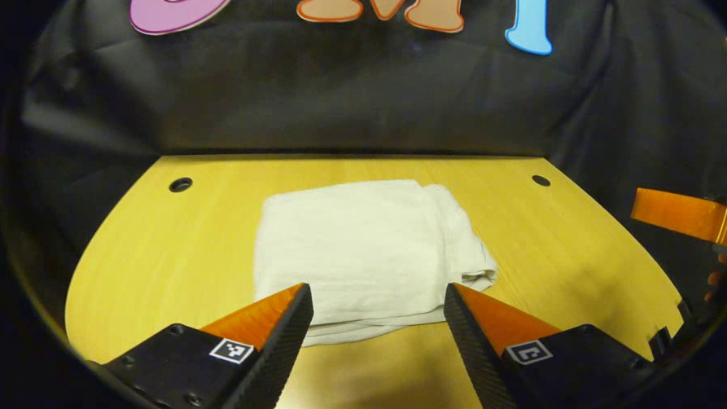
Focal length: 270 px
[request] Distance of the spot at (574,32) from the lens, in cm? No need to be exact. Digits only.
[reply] 35
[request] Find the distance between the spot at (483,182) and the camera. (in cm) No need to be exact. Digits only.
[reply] 51
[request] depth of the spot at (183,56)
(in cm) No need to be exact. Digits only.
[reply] 31
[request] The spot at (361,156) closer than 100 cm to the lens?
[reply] yes
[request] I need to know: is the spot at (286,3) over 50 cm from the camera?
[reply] no
